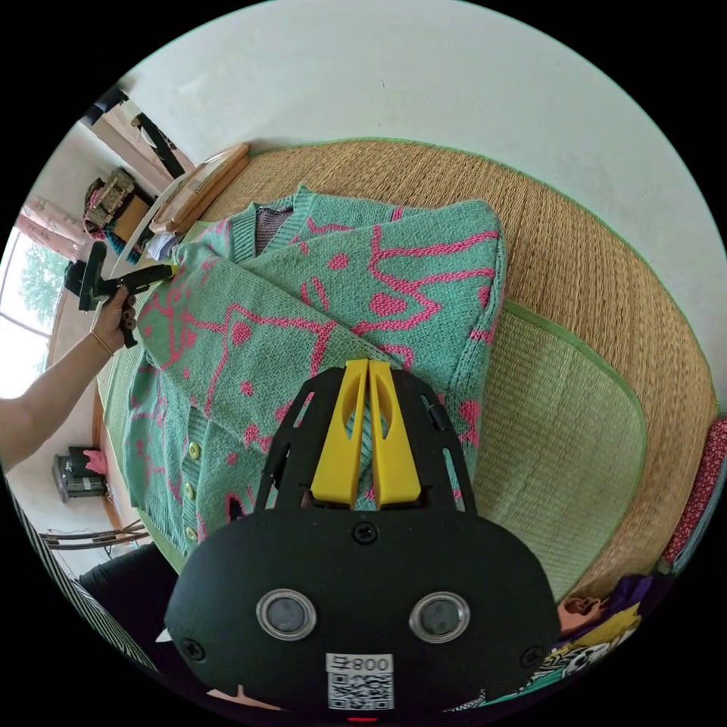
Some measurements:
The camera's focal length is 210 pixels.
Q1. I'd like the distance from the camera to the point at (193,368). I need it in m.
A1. About 0.223 m.

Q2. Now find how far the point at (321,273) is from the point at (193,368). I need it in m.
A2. 0.205 m or so.

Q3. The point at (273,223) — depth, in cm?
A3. Close to 26.7 cm.

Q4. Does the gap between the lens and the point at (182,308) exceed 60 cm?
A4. No.

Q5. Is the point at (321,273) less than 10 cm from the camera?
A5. No.

